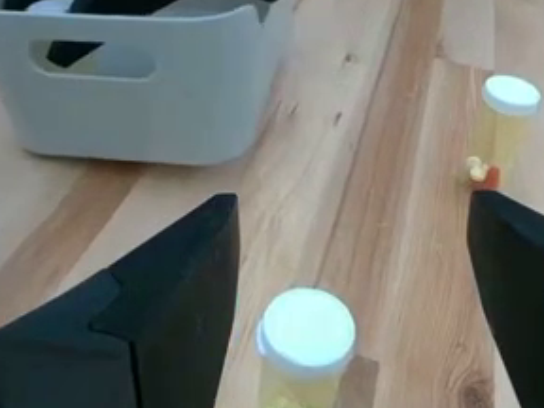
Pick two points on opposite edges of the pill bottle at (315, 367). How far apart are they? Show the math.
Real size: about 2.4 cm
Edge pixels: (263, 367), (344, 367)
Apparent size = 344 - 263 = 81 px
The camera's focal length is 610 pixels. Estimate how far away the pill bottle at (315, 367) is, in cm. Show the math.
Distance from the camera = focal length * real size / apparent size = 610 * 2.4 / 81 = 18.1 cm
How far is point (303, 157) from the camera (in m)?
0.343
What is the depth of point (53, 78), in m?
0.276
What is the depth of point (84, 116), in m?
0.286
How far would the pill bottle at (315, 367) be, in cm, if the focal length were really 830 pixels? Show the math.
Distance from the camera = focal length * real size / apparent size = 830 * 2.4 / 81 = 24.6 cm
